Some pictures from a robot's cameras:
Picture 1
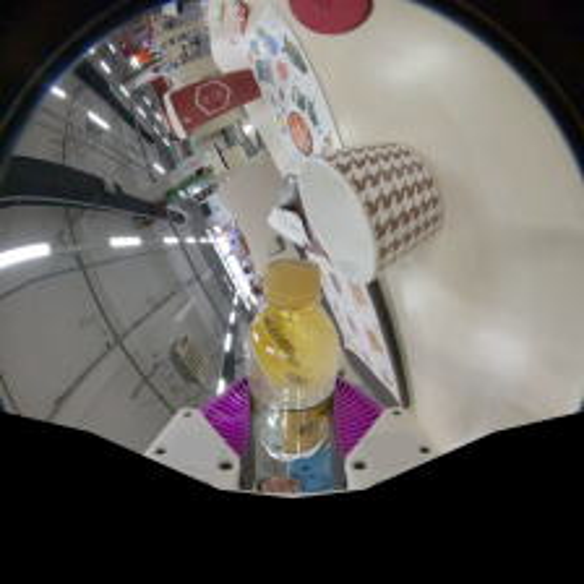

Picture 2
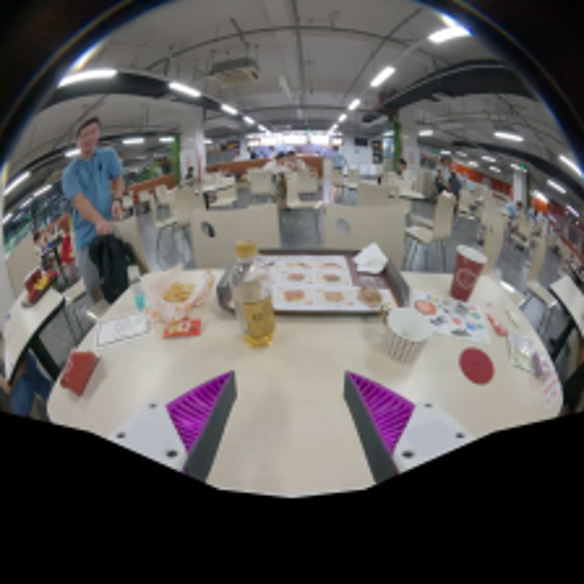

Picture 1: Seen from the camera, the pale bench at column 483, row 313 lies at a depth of 10.1 cm.
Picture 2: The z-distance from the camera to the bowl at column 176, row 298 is 44.7 cm.
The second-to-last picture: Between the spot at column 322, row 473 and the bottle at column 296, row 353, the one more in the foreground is the bottle at column 296, row 353.
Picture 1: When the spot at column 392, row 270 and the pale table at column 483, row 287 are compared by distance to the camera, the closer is the pale table at column 483, row 287.
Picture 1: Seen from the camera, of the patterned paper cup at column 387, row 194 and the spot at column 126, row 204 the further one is the spot at column 126, row 204.
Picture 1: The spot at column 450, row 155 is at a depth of 7.5 cm.
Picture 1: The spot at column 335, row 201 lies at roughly 11.4 cm from the camera.
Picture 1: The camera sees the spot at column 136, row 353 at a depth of 342.8 cm.
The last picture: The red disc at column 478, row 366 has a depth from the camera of 29.2 cm.
